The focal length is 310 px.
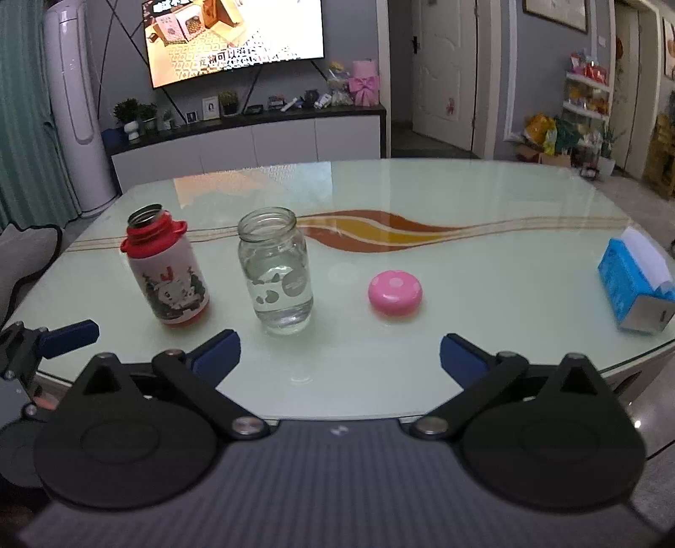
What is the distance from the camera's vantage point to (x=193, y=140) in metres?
1.692

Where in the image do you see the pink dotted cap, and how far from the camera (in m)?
(394,293), 0.334 m

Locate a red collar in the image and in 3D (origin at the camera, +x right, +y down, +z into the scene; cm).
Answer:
(156, 239), at (-18.5, -2.9, 27.5)

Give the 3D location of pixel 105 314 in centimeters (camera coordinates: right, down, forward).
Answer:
(-34.2, 6.8, 35.8)

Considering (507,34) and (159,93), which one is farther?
(159,93)

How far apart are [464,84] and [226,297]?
238.0cm

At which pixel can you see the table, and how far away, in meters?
[422,190], 0.583 meters

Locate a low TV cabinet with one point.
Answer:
(253, 135)

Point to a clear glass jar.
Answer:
(276,271)

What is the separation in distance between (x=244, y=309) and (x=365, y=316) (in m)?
0.144

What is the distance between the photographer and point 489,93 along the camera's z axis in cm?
177.4

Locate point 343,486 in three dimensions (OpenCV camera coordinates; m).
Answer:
(0.001, 0.035, 0.041)

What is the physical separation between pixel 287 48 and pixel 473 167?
5.215 feet

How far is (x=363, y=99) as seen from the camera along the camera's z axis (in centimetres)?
168.5

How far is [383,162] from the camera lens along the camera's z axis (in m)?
0.705

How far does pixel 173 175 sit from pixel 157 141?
10.49 inches

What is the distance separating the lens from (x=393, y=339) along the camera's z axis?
318 mm

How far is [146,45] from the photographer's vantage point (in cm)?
145.9

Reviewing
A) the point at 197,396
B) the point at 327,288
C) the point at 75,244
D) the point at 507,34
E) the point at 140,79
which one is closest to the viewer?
the point at 197,396

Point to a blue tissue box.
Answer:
[637, 283]

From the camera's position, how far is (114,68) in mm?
1552

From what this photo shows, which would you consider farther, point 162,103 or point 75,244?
point 162,103

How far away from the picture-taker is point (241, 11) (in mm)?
1408
